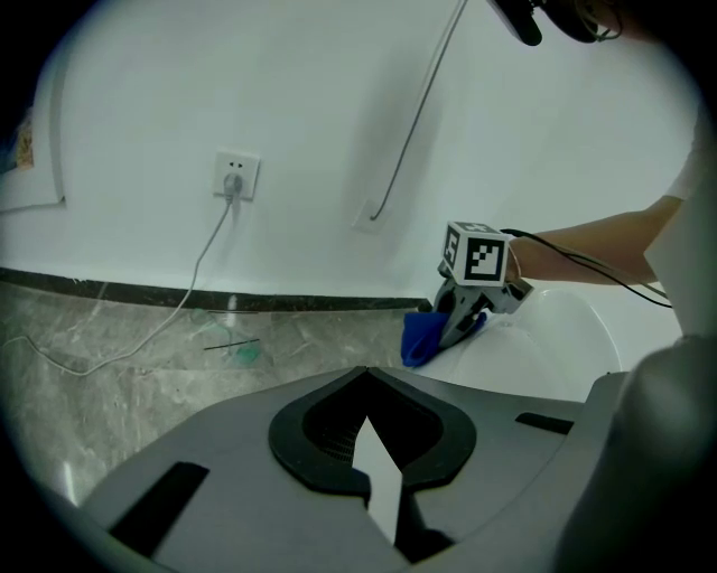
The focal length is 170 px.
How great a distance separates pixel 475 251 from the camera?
17.6cm

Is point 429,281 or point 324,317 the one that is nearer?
point 324,317

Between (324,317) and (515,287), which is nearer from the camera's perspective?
(515,287)

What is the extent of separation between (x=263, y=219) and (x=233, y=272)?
18.2 cm

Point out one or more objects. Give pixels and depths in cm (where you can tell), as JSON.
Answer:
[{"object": "toilet", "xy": [548, 346]}, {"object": "wall socket", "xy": [235, 175], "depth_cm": 25.1}]

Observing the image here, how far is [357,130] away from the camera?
0.276 meters

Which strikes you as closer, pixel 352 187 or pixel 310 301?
pixel 352 187

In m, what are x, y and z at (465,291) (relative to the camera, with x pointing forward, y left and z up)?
(0.222, -0.148, -0.009)

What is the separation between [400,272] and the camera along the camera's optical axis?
0.692 metres

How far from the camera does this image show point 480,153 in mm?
384

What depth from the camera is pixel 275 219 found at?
35.5cm

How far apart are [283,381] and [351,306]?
38.4 cm

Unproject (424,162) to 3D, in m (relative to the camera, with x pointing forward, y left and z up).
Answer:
(0.372, -0.161, 0.321)

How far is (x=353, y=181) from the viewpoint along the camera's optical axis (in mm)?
359

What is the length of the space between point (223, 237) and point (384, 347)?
0.662m

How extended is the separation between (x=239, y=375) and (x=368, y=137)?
657mm

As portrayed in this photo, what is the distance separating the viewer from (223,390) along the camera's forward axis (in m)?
0.314

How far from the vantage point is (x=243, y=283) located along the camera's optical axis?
43.5cm
